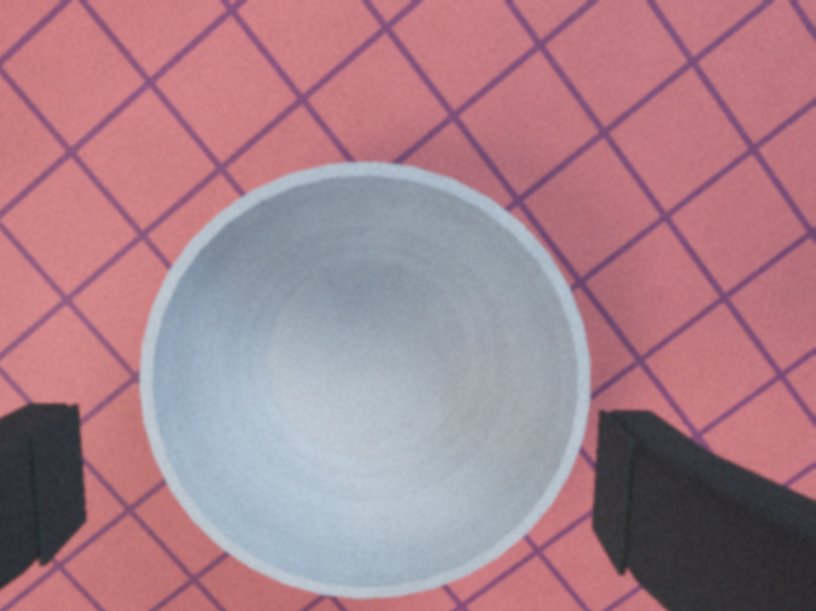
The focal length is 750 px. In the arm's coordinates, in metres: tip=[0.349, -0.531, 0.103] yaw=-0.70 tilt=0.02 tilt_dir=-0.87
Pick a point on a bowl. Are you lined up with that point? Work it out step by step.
Bowl: pixel (364, 379)
Going straight down, the gripper lands at: (352, 371)
Offset right in the image ≈ 0.003 m
Offset up in the image ≈ -0.002 m
Image right, in the arm's axes = (cos(yaw), sin(yaw)) = (cos(-0.70), sin(-0.70)) = (0.765, -0.644)
Image up, in the arm's axes = (-sin(yaw), cos(yaw)) = (0.644, 0.765)
Move = offset right × image right + offset up × image up = 0.003 × (0.765, -0.644) + (-0.002) × (0.644, 0.765) = (0.001, -0.003) m
New position = tip + move = (0.349, -0.531) + (0.001, -0.003) = (0.350, -0.534) m
Distance to move = √(0.001² + (-0.003)²) = 0.003 m
Lined up (within 0.02 m)? 0.003 < 0.02, so yes
